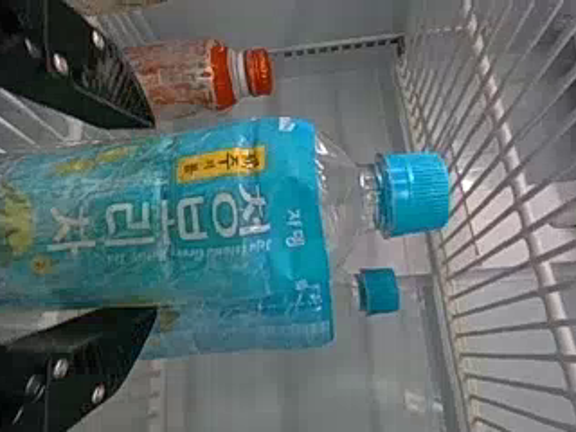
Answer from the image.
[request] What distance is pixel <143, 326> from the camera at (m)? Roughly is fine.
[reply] 0.15 m
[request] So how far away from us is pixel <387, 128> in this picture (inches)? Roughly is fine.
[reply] 18 in
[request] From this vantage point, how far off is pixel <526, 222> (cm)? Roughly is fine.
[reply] 22 cm
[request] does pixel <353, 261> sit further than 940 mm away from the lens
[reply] No
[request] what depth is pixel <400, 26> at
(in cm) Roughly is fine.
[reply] 44 cm
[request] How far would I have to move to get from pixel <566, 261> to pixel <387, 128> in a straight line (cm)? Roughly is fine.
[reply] 23 cm
